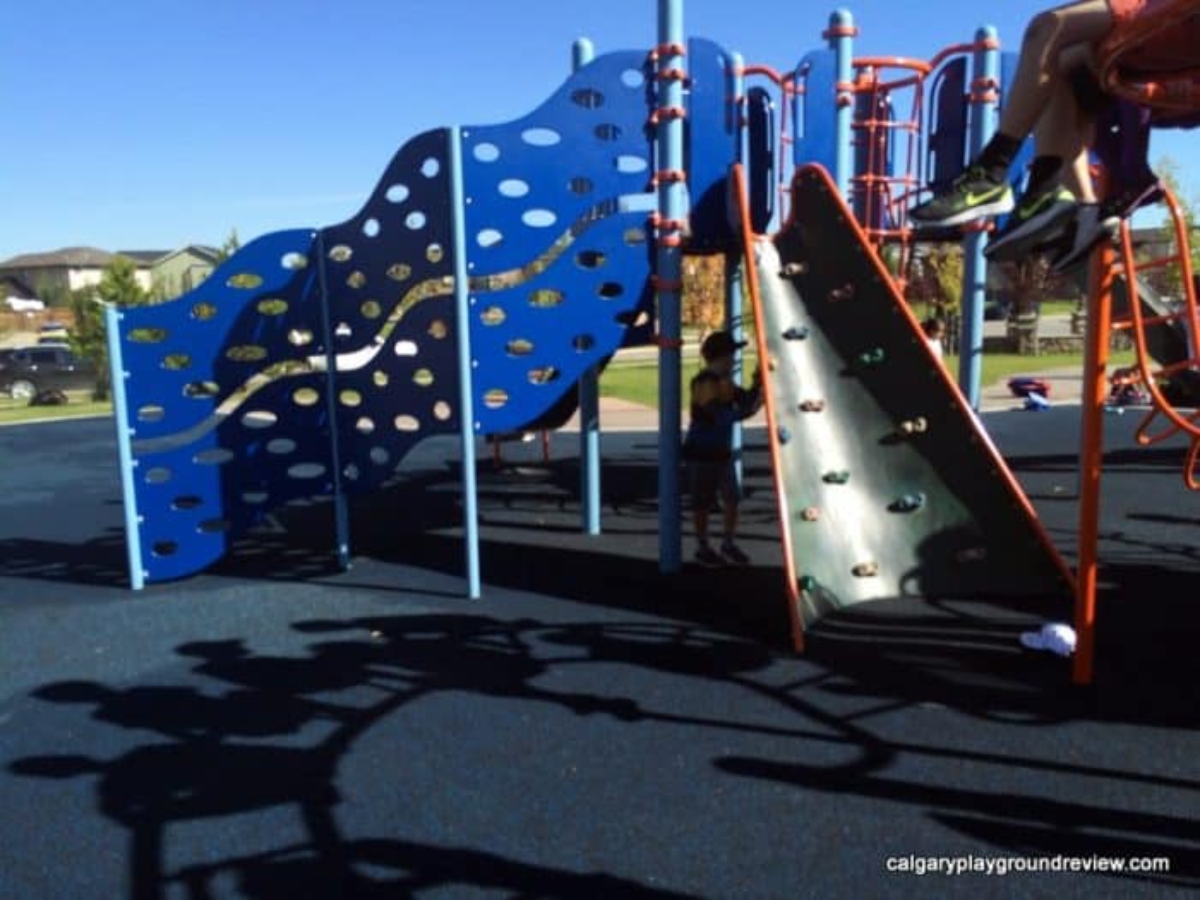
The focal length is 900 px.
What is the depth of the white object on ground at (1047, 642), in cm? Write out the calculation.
Edges: (1020, 634), (1076, 648)
True span: about 29.1 cm
Apparent span = sqrt((1076 - 1020)^2 + (648 - 634)^2) = 58 px
Distance from the camera = focal length * true span / apparent span = 900 * 29.1 / 58 = 451.6 cm
